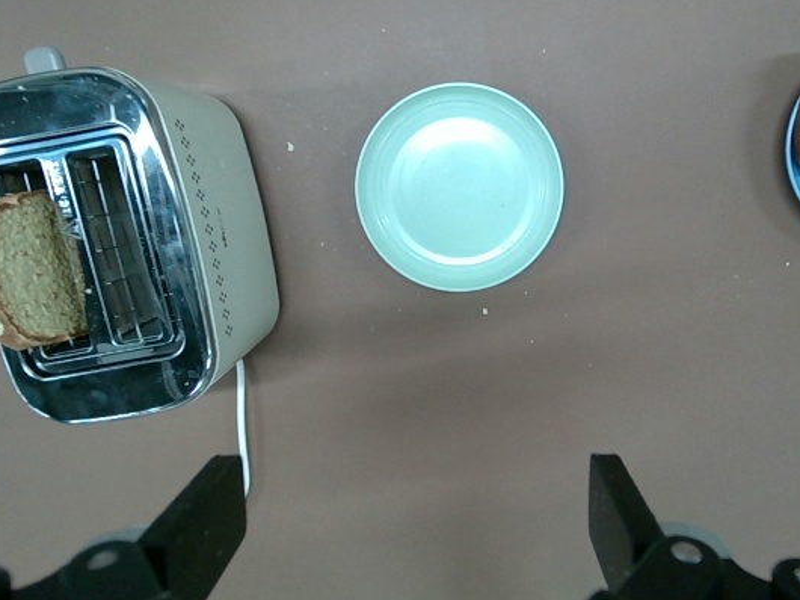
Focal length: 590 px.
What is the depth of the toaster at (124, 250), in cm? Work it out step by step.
Physical span ≈ 24.5 cm
Endpoints: (85, 69), (160, 410)
Span in pixels = √((160 - 85)² + (410 - 69)²) = 349 px
Depth = focal length · physical span / span in pixels = 590 · 24.5 / 349 = 41.4 cm
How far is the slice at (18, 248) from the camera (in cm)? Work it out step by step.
Physical span ≈ 10.2 cm
Endpoints: (7, 195), (39, 344)
Span in pixels = √((39 - 7)² + (344 - 195)²) = 152 px
Depth = focal length · physical span / span in pixels = 590 · 10.2 / 152 = 39.6 cm
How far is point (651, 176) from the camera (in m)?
0.58
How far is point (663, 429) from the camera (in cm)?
61.9
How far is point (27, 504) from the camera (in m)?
0.63
